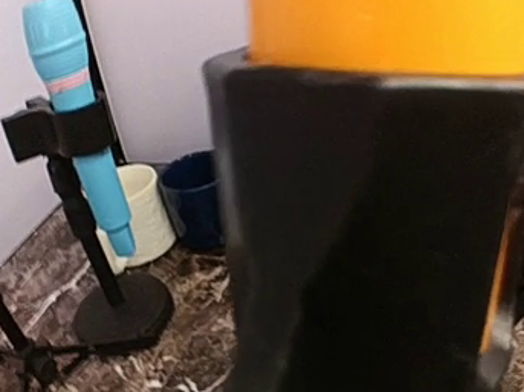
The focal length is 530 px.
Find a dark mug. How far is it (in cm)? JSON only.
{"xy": [187, 206], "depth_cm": 54.5}
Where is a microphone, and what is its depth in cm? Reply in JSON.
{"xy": [51, 22], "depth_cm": 30.5}
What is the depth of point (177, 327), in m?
0.492
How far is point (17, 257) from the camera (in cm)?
62.2
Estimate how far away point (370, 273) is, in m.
0.064
